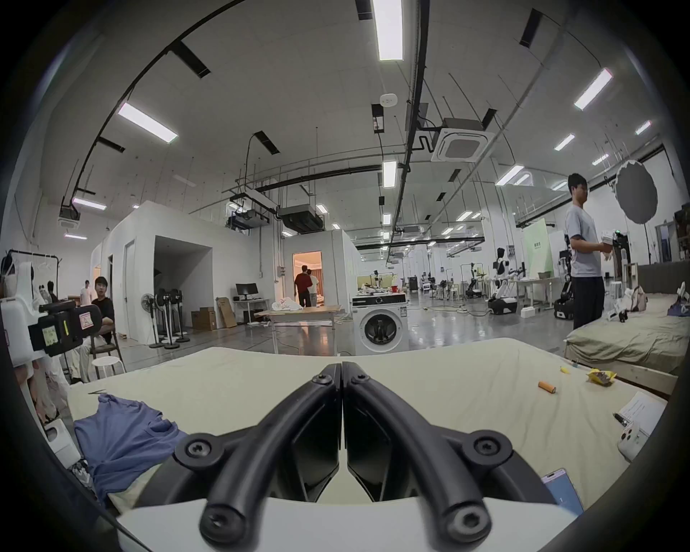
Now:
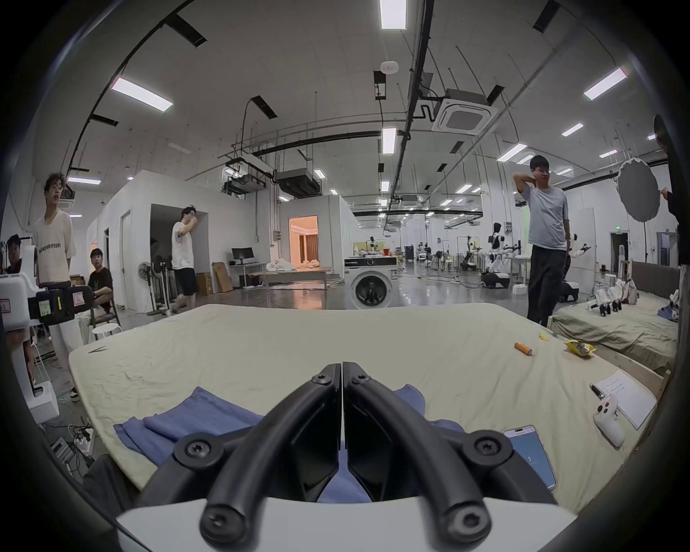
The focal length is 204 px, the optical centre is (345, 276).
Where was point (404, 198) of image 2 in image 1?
[406, 229]
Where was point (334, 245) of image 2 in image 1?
[338, 280]
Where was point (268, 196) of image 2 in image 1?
[272, 232]
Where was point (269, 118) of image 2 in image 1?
[271, 154]
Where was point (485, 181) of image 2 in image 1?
[485, 207]
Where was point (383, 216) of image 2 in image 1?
[385, 248]
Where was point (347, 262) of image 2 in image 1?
[355, 301]
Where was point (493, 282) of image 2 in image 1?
[501, 308]
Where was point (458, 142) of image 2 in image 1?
[456, 169]
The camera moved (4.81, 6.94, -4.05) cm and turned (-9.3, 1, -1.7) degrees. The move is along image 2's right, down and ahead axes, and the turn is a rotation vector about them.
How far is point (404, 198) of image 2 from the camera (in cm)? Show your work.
In image 1: (406, 229)
Lens distortion: small
Without the rotation = (406, 229) rotated by (9.3, -1, 1.7) degrees = (407, 195)
Parallax in x = 407 - 404 = 3 px, too small to triangulate
Depth ≈ 823.3 cm
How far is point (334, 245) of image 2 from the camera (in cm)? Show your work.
In image 1: (338, 280)
Lens distortion: small
Without the rotation = (338, 280) rotated by (9.3, -1, 1.7) degrees = (335, 246)
Parallax in x = 335 - 334 = 1 px, too small to triangulate
Depth ≈ 730.7 cm
